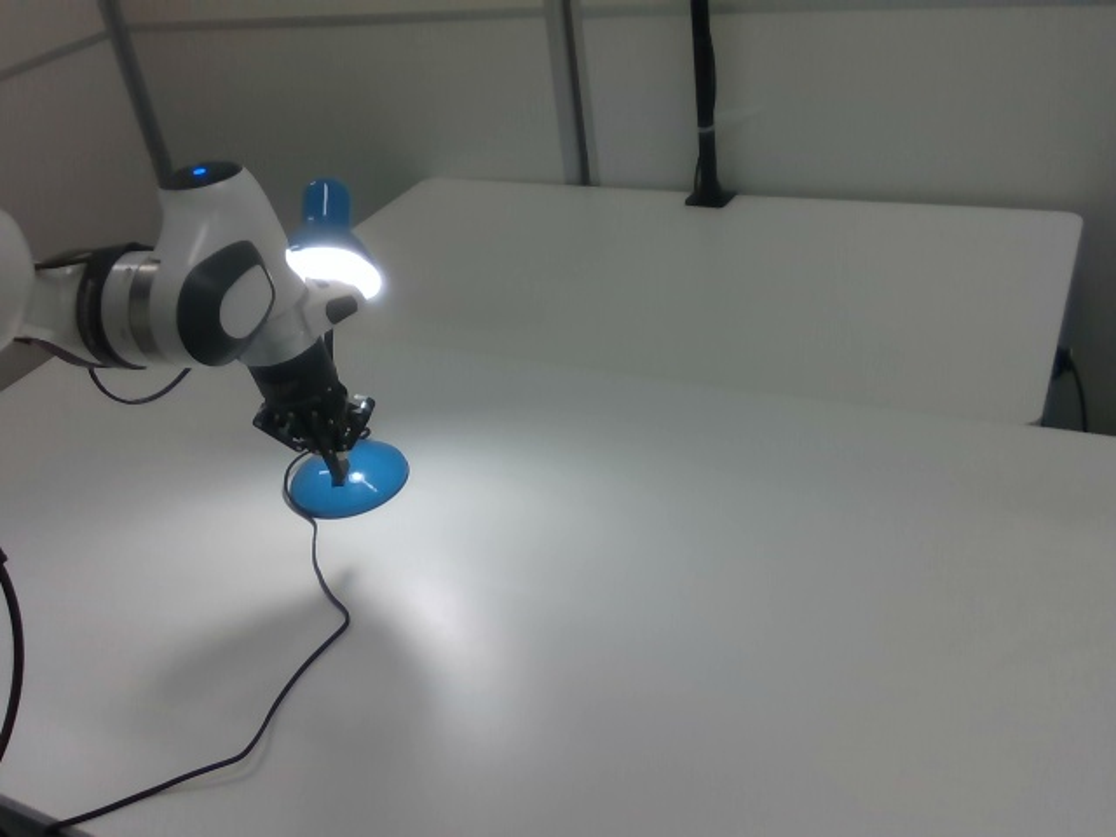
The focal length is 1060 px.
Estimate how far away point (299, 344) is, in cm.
97.2
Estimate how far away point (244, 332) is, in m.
0.871
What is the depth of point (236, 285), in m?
0.856
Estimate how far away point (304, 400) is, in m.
1.011
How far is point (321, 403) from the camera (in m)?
1.041
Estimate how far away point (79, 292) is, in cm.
85.8
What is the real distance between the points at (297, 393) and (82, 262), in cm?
22.2
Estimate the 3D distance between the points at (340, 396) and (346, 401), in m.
0.007
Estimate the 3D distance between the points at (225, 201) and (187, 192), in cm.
3.0
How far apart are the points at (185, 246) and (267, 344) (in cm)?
13.3
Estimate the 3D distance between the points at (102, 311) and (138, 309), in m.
0.036
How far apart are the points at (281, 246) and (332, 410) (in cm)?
18.4
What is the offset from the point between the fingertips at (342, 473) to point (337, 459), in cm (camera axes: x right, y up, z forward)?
0.0, 1.6, -2.4
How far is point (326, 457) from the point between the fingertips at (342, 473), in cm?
3.5
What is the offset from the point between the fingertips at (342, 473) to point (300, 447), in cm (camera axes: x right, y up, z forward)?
-3.6, 2.9, -3.6
